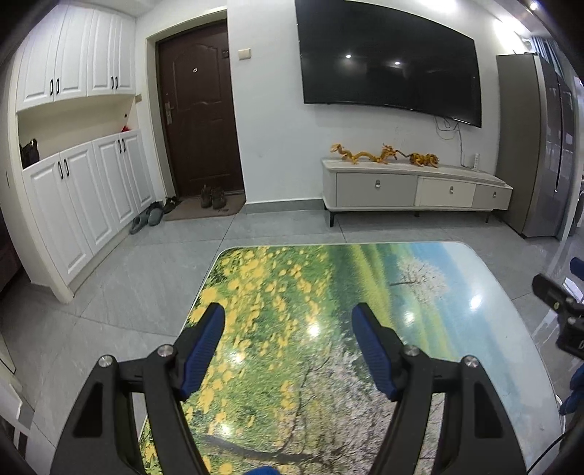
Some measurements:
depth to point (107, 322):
2.7 ft
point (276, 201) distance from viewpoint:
5.5 ft
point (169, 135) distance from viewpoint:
5.9 ft
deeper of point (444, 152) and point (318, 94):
point (444, 152)
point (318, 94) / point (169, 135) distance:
4.9 ft
